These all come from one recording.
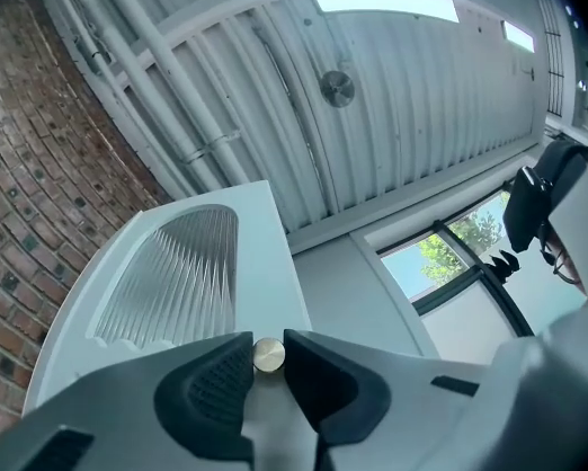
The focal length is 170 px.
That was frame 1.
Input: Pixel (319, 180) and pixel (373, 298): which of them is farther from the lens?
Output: pixel (319, 180)
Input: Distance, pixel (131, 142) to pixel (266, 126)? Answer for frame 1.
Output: around 0.98 meters
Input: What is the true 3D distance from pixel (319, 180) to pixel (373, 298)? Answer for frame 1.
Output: around 1.12 meters
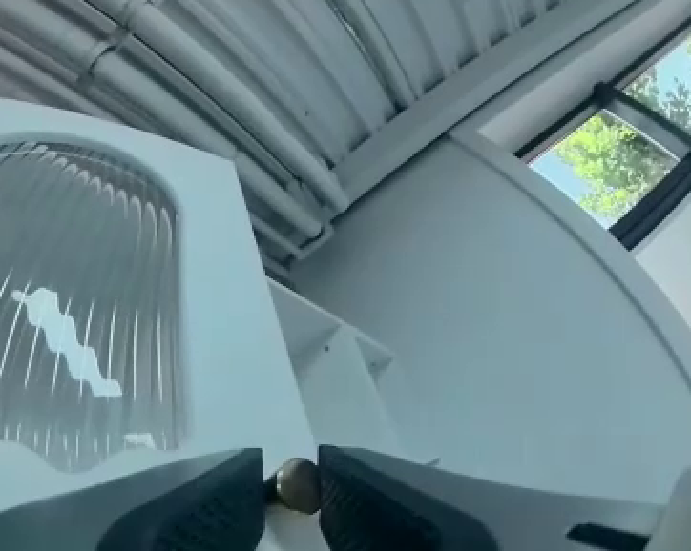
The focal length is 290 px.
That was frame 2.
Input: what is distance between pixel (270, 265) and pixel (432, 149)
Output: around 1.03 meters
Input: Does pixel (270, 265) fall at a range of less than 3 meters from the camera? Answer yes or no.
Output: yes
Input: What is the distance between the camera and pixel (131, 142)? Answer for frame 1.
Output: around 0.70 meters
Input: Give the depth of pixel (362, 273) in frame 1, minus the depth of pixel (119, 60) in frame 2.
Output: 0.79 meters
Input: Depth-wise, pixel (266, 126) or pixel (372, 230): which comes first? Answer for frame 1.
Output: pixel (266, 126)
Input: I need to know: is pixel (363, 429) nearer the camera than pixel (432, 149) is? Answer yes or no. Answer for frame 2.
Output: yes
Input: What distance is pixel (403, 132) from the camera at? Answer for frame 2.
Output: around 1.43 meters
